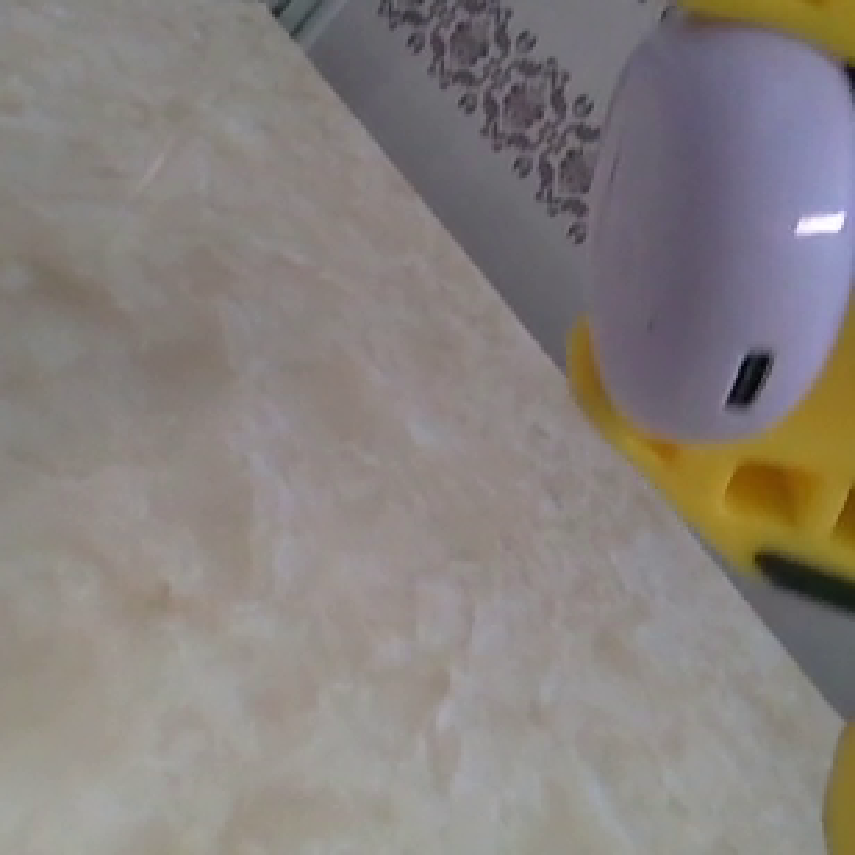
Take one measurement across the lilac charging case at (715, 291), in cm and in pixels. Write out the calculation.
Actual size ≈ 4.2 cm
Endpoints: (697, 439), (749, 29)
Apparent size = √((749 - 697)² + (439 - 29)²) = 413 px
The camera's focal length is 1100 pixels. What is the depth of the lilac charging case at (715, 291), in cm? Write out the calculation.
Depth = focal length · actual size / apparent size = 1100 · 4.2 / 413 = 11.2 cm
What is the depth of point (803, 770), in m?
0.533
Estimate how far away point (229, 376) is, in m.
0.436
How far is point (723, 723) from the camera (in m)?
0.511
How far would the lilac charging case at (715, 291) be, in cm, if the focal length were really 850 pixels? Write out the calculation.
Depth = focal length · actual size / apparent size = 850 · 4.2 / 413 = 8.6 cm
